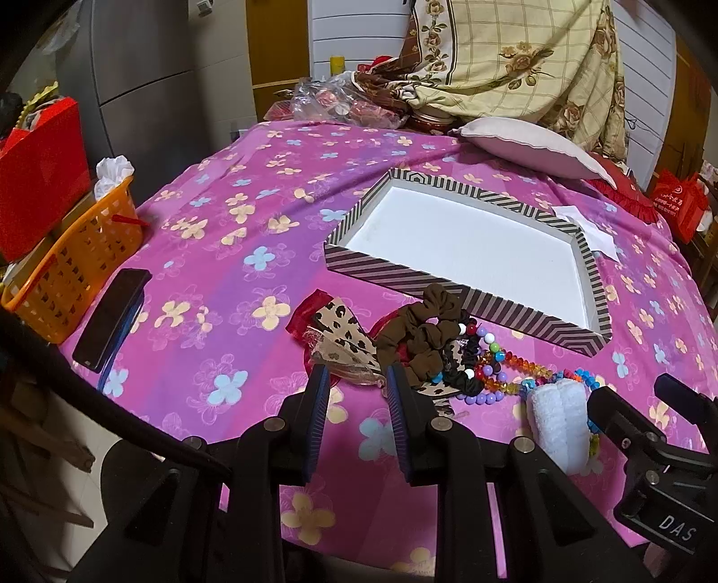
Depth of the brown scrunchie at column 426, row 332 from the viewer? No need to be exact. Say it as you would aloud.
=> Twenty centimetres
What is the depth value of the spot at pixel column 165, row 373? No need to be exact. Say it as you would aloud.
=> Twenty-two centimetres
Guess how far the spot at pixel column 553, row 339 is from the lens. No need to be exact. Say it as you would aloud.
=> Twenty-three centimetres
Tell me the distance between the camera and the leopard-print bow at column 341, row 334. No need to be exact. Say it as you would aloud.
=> Twenty-one centimetres
